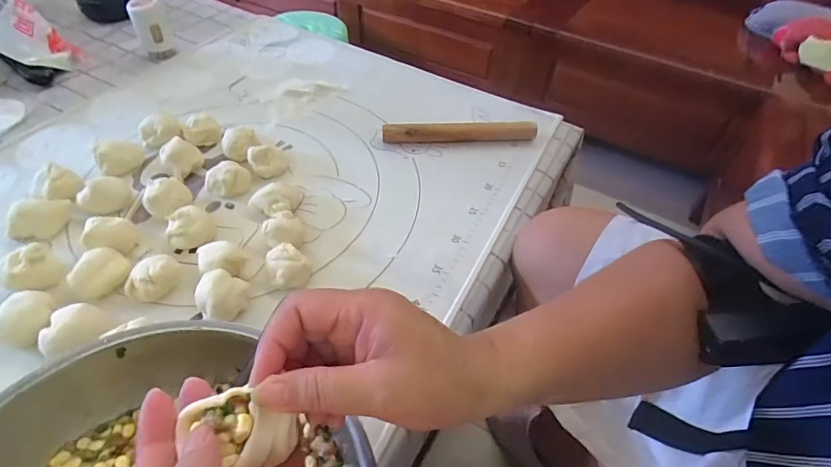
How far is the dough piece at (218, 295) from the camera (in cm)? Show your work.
Endpoints: (194, 295), (249, 295)
Actual size: about 5.1 cm
Apparent size = 249 - 194 = 55 px
Focal length: about 450 px
Distance from the camera = focal length * actual size / apparent size = 450 * 5.1 / 55 = 41.7 cm
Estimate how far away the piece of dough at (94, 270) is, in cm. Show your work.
Endpoints: (116, 250), (80, 298)
Actual size: about 5.8 cm
Apparent size = sqrt((116 - 80)^2 + (298 - 250)^2) = 60 px
Distance from the camera = focal length * actual size / apparent size = 450 * 5.8 / 60 = 43.5 cm
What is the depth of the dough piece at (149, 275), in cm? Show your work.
Endpoints: (127, 278), (180, 278)
Actual size: about 5.1 cm
Apparent size = 180 - 127 = 53 px
Distance from the camera = focal length * actual size / apparent size = 450 * 5.1 / 53 = 43.3 cm
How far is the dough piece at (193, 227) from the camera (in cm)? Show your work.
Endpoints: (164, 231), (216, 231)
Actual size: about 5.4 cm
Apparent size = 216 - 164 = 52 px
Distance from the camera = focal length * actual size / apparent size = 450 * 5.4 / 52 = 46.7 cm
